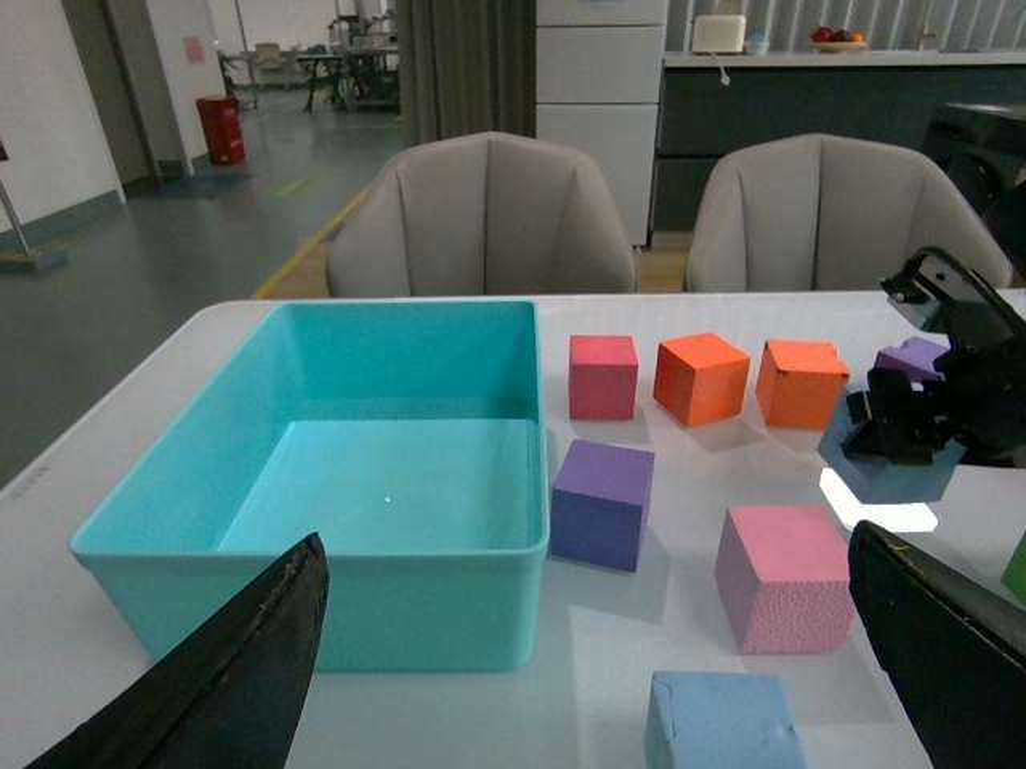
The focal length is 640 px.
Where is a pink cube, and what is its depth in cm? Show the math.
Location: (781, 559)
Edge pixels: (782, 507), (786, 653)
Span in the image = √((786 - 782)² + (653 - 507)²) = 146 px
Physical span ≈ 8.1 cm
Distance = focal length × physical span / span in the image = 640 × 8.1 / 146 = 35.5 cm
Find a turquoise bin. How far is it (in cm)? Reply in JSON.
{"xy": [375, 425], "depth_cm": 57.9}
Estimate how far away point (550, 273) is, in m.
1.01
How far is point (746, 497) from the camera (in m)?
0.49
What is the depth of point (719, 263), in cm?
95.7
